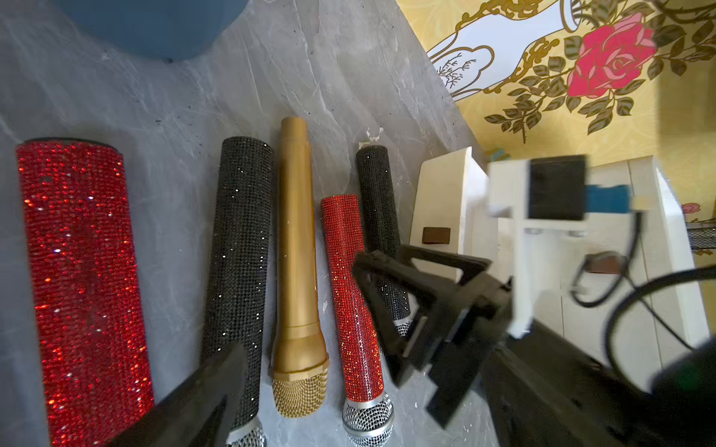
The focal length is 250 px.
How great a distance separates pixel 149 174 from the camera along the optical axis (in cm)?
17.4

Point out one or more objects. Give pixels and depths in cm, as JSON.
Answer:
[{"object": "gold mic", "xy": [297, 252], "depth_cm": 21.6}]

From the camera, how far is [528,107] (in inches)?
20.48

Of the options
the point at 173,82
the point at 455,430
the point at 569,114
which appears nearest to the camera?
the point at 173,82

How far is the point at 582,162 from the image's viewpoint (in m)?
0.150

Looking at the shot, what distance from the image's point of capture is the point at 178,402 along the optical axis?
2.42 inches

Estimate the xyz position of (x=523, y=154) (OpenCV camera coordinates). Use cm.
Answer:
(40.4, -14.4, 61.9)

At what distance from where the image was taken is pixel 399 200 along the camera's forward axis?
0.366m

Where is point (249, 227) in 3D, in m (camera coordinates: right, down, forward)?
(-0.082, 0.007, 0.185)

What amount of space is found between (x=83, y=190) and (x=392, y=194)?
252 mm

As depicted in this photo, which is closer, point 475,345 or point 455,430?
point 475,345

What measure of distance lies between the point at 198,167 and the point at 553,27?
1.779ft

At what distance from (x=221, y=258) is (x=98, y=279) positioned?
60 millimetres

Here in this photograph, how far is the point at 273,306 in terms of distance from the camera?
0.729ft

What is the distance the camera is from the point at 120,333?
0.133 meters

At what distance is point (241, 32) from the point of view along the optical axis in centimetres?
22.8

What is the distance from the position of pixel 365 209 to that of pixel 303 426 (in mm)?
210

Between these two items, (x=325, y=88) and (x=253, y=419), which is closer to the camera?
(x=253, y=419)
